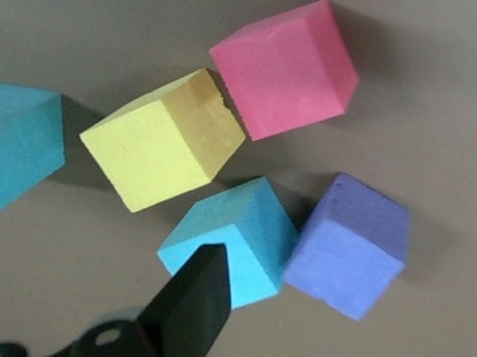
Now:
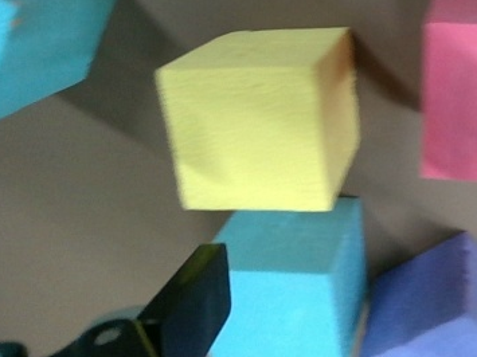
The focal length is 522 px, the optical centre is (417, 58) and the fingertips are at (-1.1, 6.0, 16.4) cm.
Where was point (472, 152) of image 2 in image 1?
[273, 114]
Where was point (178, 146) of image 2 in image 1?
[109, 176]
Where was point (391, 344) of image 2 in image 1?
[296, 256]
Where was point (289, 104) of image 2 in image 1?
[157, 125]
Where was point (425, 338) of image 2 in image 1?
[311, 244]
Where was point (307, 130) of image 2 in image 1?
[174, 138]
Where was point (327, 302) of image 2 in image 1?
[241, 241]
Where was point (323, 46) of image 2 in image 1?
[175, 85]
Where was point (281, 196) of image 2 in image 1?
[180, 183]
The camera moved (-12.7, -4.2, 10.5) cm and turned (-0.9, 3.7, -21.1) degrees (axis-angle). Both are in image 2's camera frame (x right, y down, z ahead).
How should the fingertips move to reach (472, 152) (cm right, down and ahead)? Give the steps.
Match in image 1: (273, 114)
Lens distortion: small
Without the rotation = (273, 114) rotated by (0.9, -3.7, 21.1) degrees = (228, 44)
Parallax in x = 228 - 472 = -244 px
Pixels from centre = 228 - 417 = -189 px
Depth = (focal length * move right - pixels from centre * move ahead) / parallax = (522 * (-12.7) - (-189) * 10.5) / (-244) = (-6629.4 - (-1984.5)) / (-244) = -4644.9 / (-244) = 19.0 cm
Right of the camera = (x - centre x) * depth / focal length = (472 - 417) * 19.0 / 522 = 2.0 cm
Down from the camera = (y - centre y) * depth / focal length = (152 - 58) * 19.0 / 522 = 3.4 cm
Offset = (right, down, depth) - fingertips = (2.0, 3.4, 19.0) - (-1.1, 6.0, 16.4) = (3.1, -2.6, 2.6) cm
Between the fingers? no
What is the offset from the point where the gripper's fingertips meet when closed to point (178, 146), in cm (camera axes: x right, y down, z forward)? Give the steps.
Match in image 1: (109, 176)
Lens distortion: small
Without the rotation = (109, 176) rotated by (0.9, -3.7, 21.1) degrees = (41, 43)
Parallax in x = 41 - 178 = -137 px
Pixels from centre = 41 - 417 = -376 px
Depth = (focal length * move right - pixels from centre * move ahead) / parallax = (522 * (-12.7) - (-376) * 10.5) / (-137) = (-6629.4 - (-3948)) / (-137) = -2681.4 / (-137) = 19.6 cm
Right of the camera ~ -9.1 cm
Down from the camera ~ 3.4 cm
Offset = (right, down, depth) - fingertips = (-9.1, 3.4, 19.6) - (-1.1, 6.0, 16.4) = (-8.0, -2.6, 3.2) cm
Between the fingers? no
